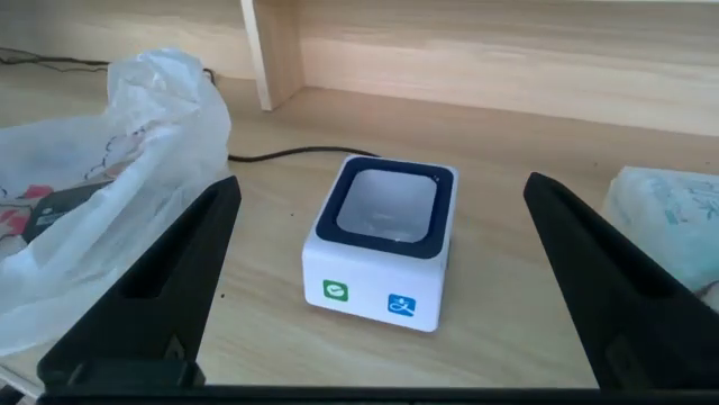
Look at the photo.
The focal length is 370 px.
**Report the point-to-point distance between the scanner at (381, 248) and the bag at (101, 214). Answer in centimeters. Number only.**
18

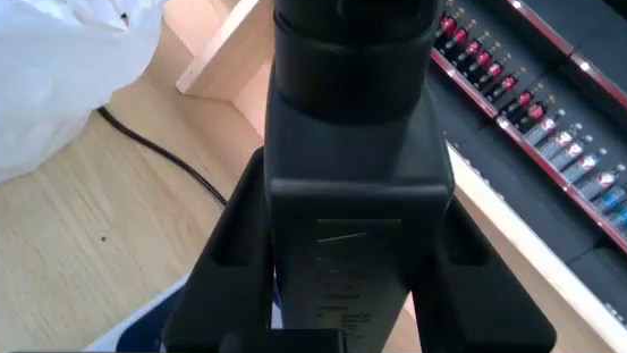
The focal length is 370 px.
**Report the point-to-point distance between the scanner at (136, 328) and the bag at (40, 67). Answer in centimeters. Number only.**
14

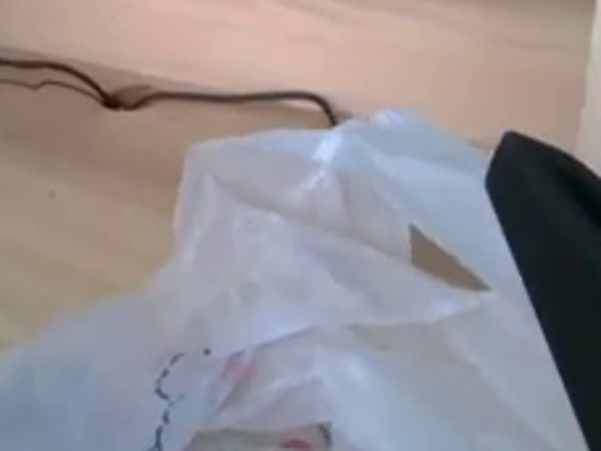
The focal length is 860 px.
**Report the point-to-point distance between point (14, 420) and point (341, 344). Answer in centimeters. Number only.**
13

